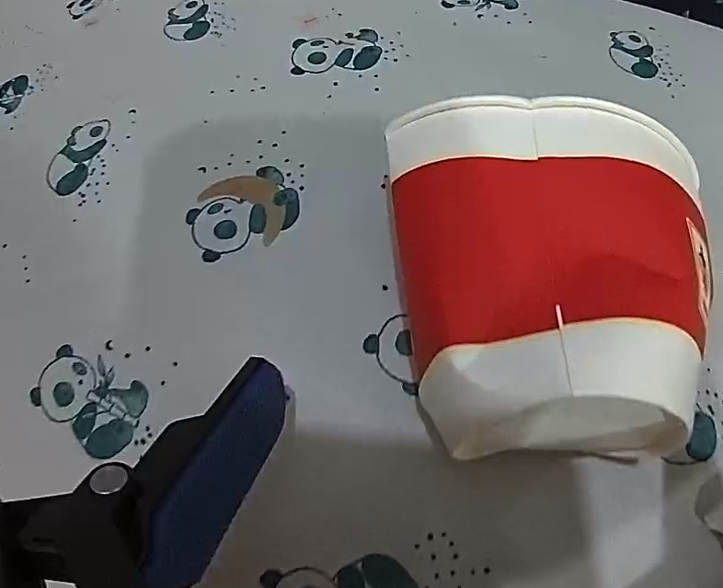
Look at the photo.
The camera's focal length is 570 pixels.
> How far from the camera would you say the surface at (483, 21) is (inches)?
8.0 in
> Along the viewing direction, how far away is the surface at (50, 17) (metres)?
0.226 m
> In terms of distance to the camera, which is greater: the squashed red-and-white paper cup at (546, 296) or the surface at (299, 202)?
the surface at (299, 202)
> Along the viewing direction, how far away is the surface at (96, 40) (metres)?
0.211 m
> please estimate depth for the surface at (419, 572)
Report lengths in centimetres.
11.7 cm
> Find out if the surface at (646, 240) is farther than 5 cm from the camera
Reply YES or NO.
YES
